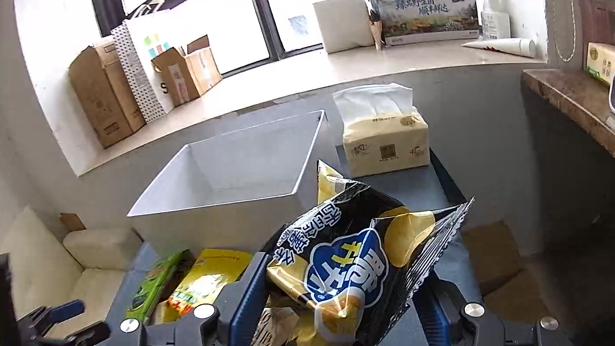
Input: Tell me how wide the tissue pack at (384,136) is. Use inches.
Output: 5.1 inches
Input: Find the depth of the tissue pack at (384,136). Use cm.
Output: 40.5 centimetres
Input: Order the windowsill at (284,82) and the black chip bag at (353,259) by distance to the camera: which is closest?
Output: The black chip bag
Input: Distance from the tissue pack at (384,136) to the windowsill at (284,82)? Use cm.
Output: 33.3 centimetres
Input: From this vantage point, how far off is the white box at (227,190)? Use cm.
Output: 52.2 centimetres
